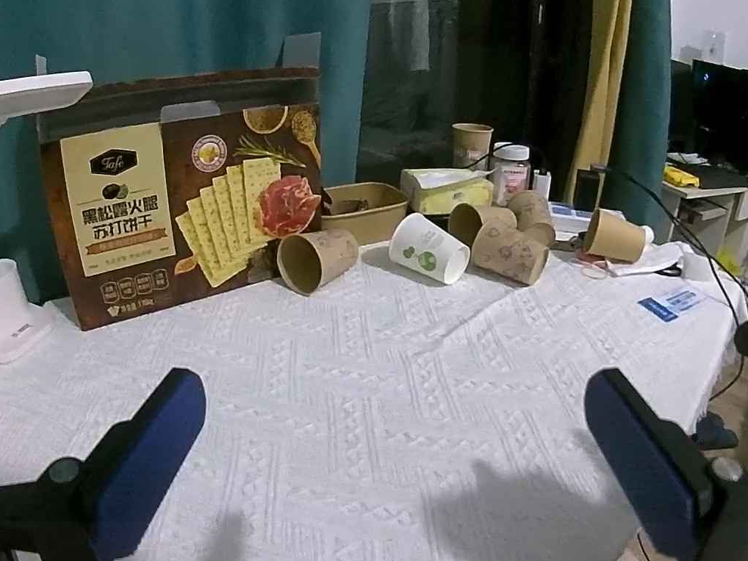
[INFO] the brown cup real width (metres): 0.10
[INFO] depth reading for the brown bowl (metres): 0.64
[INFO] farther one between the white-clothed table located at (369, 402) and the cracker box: cracker box
